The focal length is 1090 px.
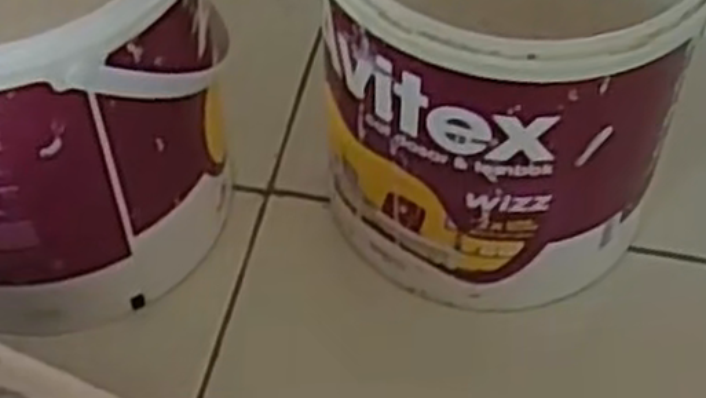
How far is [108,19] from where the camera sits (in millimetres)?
415

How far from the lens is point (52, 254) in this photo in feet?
1.65

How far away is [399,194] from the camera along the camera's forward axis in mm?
509

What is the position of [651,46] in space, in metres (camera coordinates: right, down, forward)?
(0.116, -0.059, 0.414)

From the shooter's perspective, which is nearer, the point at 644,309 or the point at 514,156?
the point at 514,156

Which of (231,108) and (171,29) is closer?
(171,29)

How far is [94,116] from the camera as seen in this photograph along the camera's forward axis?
448 millimetres

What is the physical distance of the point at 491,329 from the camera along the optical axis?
693 millimetres

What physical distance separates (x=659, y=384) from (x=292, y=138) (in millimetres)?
262

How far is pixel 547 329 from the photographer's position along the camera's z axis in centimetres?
68.0

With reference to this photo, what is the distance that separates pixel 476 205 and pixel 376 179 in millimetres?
52

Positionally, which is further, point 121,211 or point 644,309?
point 644,309

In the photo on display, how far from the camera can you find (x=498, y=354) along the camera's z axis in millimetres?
691

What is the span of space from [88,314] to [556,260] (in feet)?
0.76

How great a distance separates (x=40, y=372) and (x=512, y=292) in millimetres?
225

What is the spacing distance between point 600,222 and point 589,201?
0.073 feet

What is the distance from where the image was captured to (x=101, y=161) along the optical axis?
46.8 cm

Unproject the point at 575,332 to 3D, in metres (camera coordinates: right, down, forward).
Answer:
(0.139, 0.083, 0.672)

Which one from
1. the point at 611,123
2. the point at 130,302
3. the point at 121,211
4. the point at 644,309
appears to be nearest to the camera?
the point at 611,123

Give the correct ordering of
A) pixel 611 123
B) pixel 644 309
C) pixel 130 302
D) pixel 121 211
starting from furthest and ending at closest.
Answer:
1. pixel 644 309
2. pixel 130 302
3. pixel 121 211
4. pixel 611 123

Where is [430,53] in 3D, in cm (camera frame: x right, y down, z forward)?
(3.0, -5.7, 42.1)

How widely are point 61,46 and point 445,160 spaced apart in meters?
0.17

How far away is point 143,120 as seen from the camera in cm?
47.4
